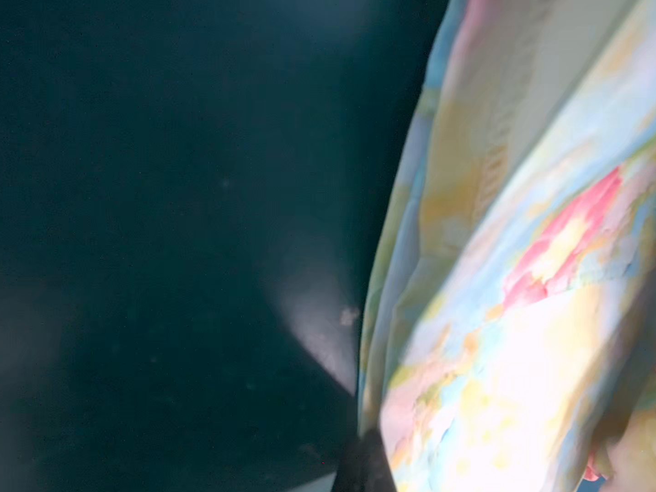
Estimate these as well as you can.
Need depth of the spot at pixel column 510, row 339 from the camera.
From where the picture was taken, the spot at pixel column 510, row 339 is about 3.8 inches away.
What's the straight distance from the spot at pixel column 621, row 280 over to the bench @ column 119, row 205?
Straight-line distance, the spot at pixel column 621, row 280 to the bench @ column 119, row 205: 6.2 inches.
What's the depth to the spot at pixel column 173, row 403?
The camera is separated from the spot at pixel column 173, row 403 by 2.7 inches.
